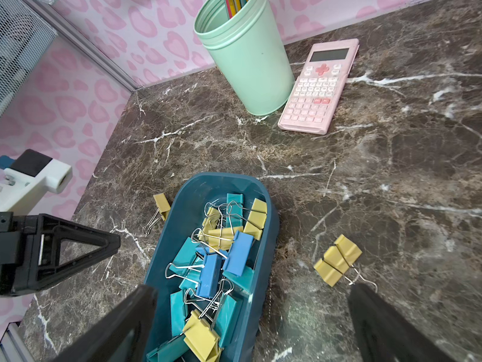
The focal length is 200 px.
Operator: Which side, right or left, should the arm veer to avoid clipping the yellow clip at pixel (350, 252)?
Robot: Left.
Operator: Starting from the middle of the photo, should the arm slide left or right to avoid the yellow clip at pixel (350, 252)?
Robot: Left.
